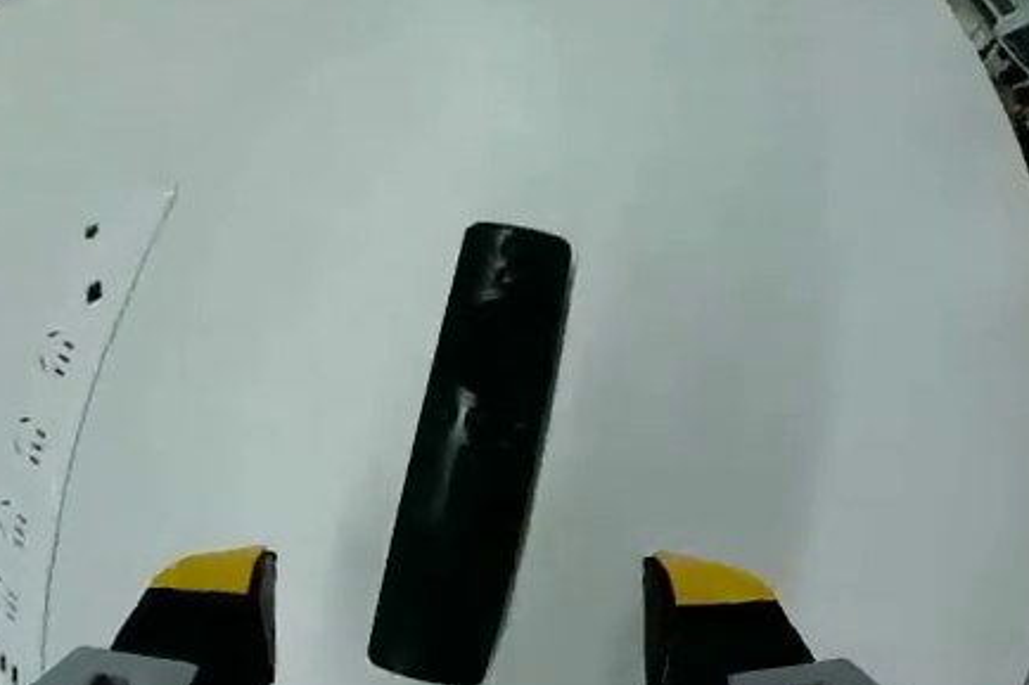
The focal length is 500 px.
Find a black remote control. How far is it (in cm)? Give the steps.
Position in the image: (477, 446)
Edges: (413, 441), (538, 469)
Size in pixels = sqrt((538 - 413)**2 + (469 - 441)**2) = 128 px
Physical size ~ 3.9 cm
Distance from the camera = focal length * physical size / size in pixels = 500 * 3.9 / 128 = 15.2 cm
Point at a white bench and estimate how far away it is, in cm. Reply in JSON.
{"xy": [750, 219], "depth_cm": 18.3}
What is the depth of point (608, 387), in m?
0.163
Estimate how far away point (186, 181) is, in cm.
19.4
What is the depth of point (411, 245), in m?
0.181
